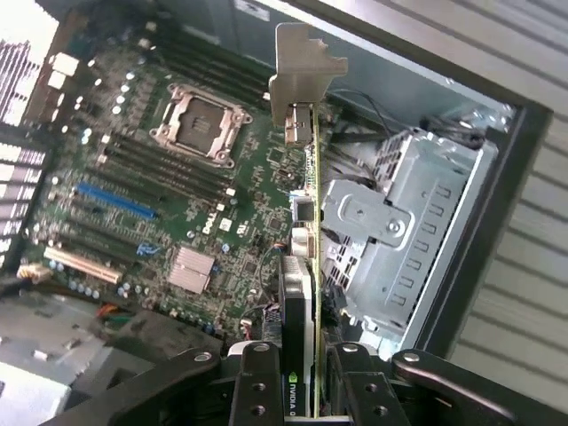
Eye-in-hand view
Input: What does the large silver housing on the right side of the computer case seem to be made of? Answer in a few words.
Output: Bare sheet metal
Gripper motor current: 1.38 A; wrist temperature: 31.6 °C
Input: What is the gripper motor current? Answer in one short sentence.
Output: The gripper motor current is 1.38 A.
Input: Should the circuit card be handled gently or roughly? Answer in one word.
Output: Gently
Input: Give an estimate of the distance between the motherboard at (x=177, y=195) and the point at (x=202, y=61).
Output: 15.6 cm
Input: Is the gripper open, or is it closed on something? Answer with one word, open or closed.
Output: Closed
